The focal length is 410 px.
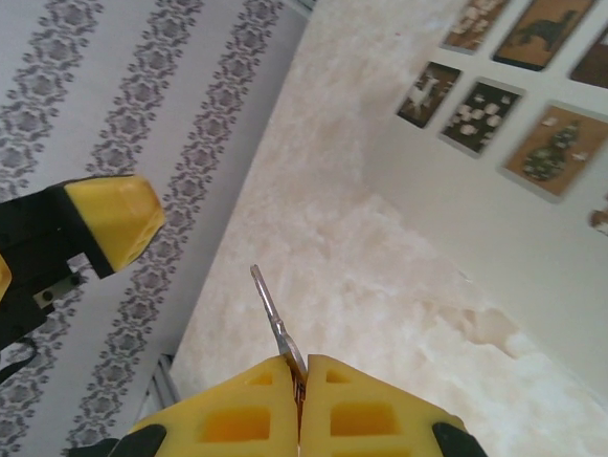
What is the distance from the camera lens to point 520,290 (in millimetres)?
170

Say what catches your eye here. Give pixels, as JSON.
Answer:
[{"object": "key", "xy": [272, 308]}]

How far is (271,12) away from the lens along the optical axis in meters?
0.766

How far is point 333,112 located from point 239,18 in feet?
1.139

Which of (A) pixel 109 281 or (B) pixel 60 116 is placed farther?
(A) pixel 109 281

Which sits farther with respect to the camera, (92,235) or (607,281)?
(92,235)

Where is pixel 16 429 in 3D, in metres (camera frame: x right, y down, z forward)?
(-0.470, 0.327, 0.655)

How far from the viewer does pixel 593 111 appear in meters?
0.169

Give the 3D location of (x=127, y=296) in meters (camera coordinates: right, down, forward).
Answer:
(-0.310, 0.118, 0.711)

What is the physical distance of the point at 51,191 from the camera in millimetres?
237

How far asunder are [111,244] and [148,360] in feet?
1.920

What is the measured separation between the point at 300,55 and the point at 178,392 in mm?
588

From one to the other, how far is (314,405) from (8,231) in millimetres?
218

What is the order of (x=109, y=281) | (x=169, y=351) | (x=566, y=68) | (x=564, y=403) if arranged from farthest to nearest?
(x=169, y=351)
(x=109, y=281)
(x=564, y=403)
(x=566, y=68)

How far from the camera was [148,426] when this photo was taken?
64 millimetres

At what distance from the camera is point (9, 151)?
600 mm

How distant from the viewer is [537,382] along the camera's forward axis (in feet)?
0.760

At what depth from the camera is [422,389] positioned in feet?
0.949
